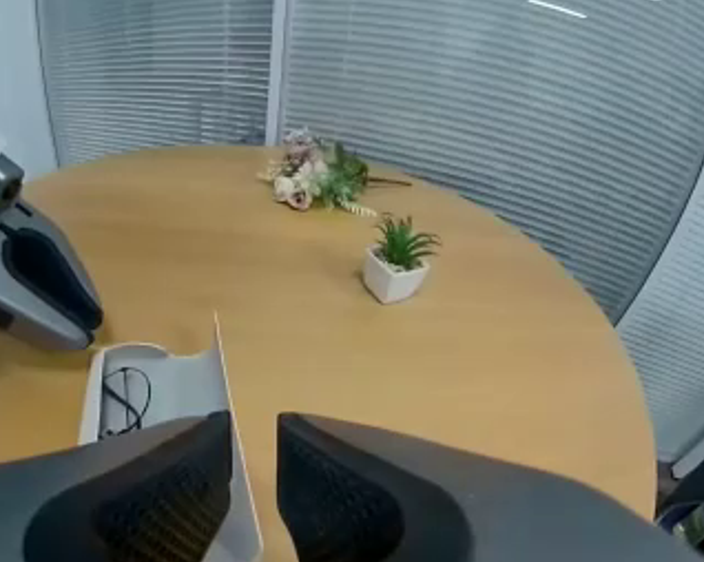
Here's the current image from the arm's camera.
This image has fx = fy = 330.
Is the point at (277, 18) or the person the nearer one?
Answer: Can't see any person
